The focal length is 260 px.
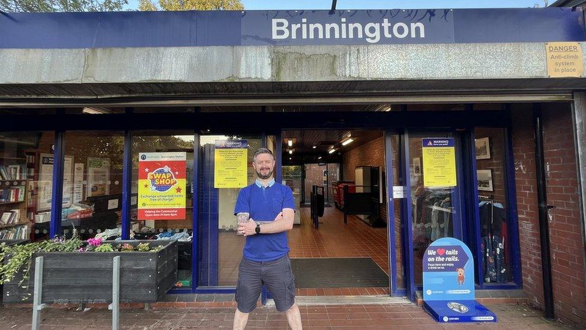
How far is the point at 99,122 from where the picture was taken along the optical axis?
3559 mm

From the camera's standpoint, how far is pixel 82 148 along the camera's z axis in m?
3.93

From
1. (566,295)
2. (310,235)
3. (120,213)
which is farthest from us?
(310,235)

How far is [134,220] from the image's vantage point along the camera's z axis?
362cm

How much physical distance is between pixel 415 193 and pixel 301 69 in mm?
2569

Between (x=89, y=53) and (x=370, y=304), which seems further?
(x=370, y=304)

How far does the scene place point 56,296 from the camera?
8.29 ft

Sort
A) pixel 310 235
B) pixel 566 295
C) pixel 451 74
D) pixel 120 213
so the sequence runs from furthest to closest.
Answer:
pixel 310 235, pixel 120 213, pixel 566 295, pixel 451 74

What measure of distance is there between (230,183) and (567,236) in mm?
3985

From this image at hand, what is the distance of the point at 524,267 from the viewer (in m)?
3.46

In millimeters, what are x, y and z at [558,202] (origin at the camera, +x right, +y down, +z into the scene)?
(3024, 432, 2969)

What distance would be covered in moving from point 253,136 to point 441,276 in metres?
3.03

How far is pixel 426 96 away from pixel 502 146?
80.1 inches

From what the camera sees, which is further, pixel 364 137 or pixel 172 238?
pixel 364 137

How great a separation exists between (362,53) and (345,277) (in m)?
3.44

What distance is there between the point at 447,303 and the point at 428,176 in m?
1.60

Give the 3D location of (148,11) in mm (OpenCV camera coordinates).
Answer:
(-1605, -1702, 2893)

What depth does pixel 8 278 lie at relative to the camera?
2555 millimetres

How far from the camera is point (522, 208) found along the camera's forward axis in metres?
3.47

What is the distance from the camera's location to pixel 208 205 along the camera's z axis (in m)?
3.66

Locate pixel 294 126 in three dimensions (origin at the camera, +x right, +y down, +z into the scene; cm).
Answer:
(2, -53, 360)

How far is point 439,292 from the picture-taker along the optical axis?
3273mm

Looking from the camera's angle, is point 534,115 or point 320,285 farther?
point 320,285
